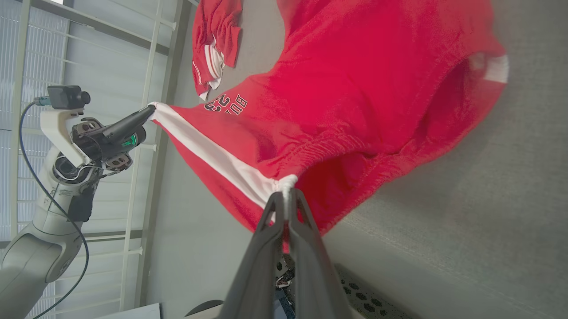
Which of the point at (434, 106) and the point at (57, 118) is at the front, depth-wise? Answer: The point at (434, 106)
What's the depth of the point at (482, 28) in this frame, in cm? Answer: 15.3 cm
What's the camera's distance to the point at (410, 70), in cm? Answer: 18.1 cm
Depth check: is the point at (378, 240) in front of the point at (524, 297) from the camera's point of view? Answer: Nope
How far off is the point at (455, 110) from whoever took this picture, in cm? Answer: 16.3 cm
What's the as-the-crow-flies distance from the point at (378, 240) to the point at (482, 28), in cm? Answer: 19.3 cm
